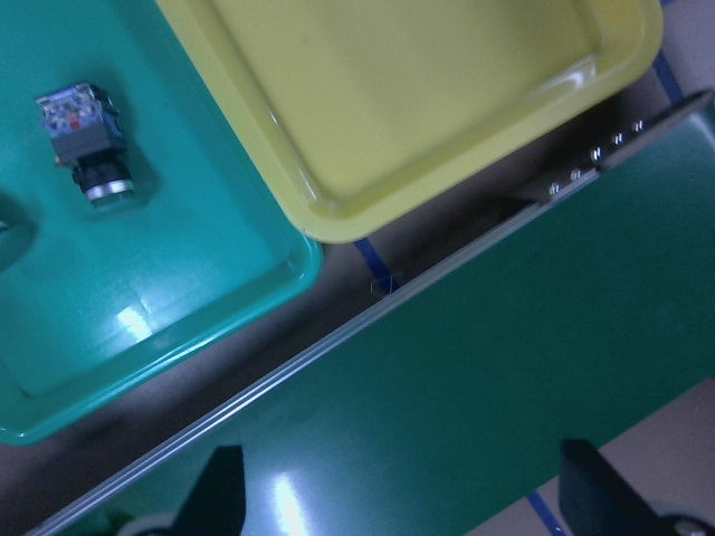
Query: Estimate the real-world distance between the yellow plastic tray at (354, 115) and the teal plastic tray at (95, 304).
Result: About 21.2 centimetres, straight-line.
